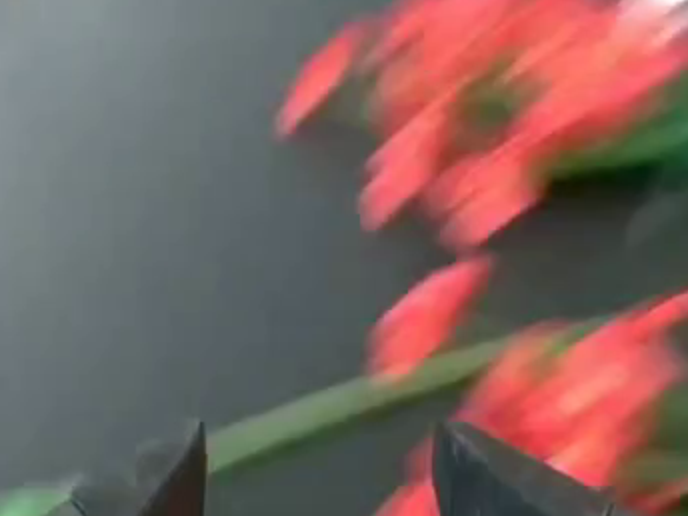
- how far left-right is the red flower seen at 417,325 relative to the hand
- right by 37 millimeters
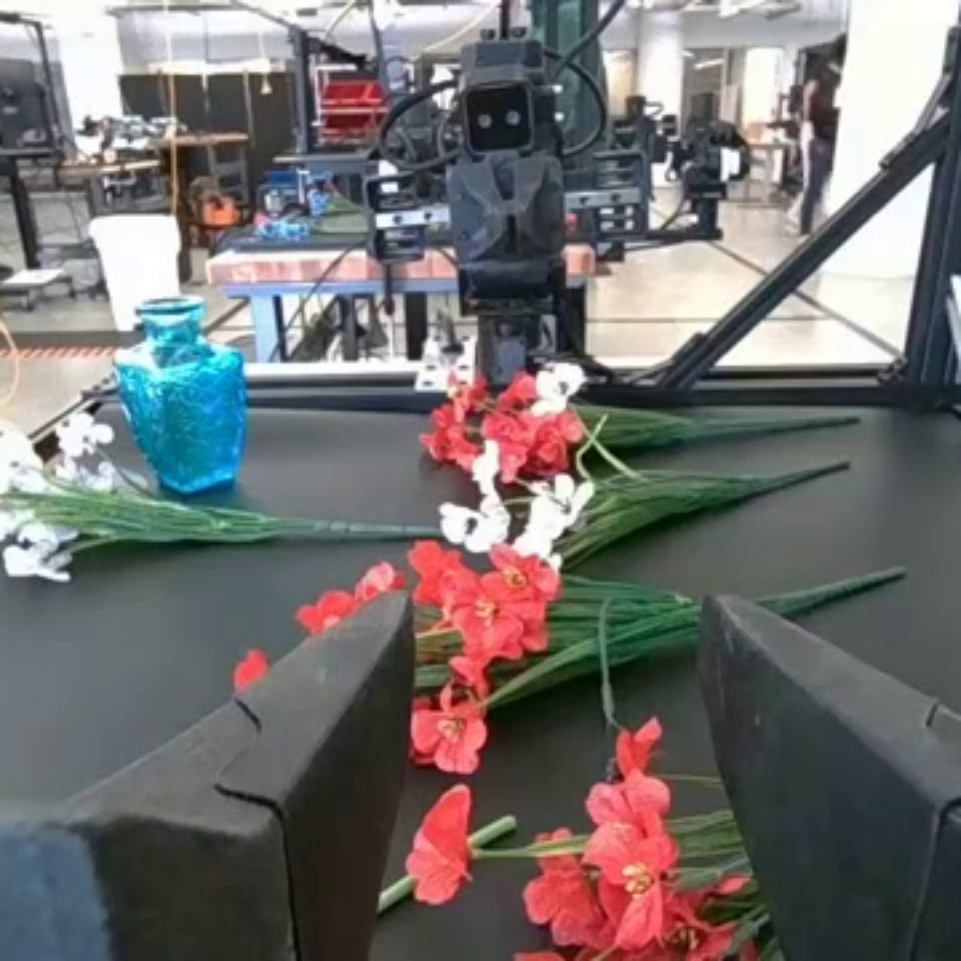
- how far left-right is the red flower seen at 439,858 relative to the hand
- left by 25 millimeters
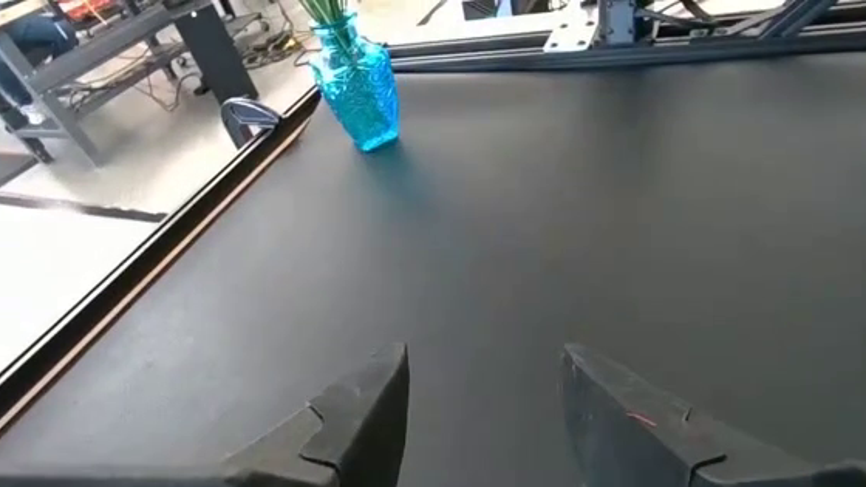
- how far left-right is the blue vase seen at 353,70 relative to the hand
- left by 96 millimeters
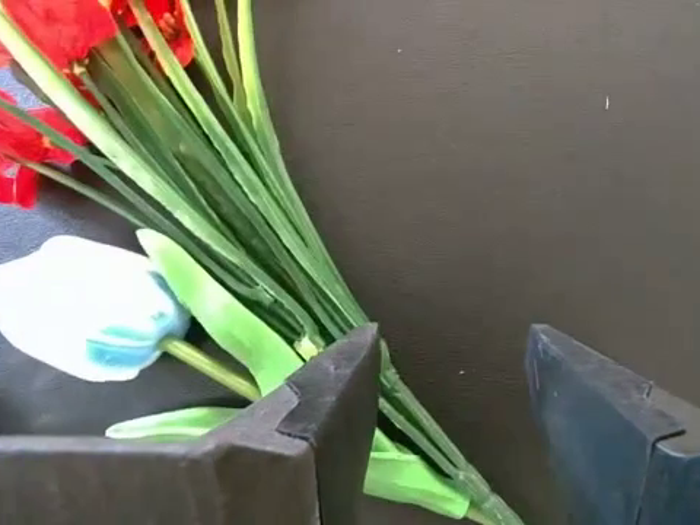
- how far left-right is the stem seen at 174,344 relative to the hand
- left by 75 millimeters
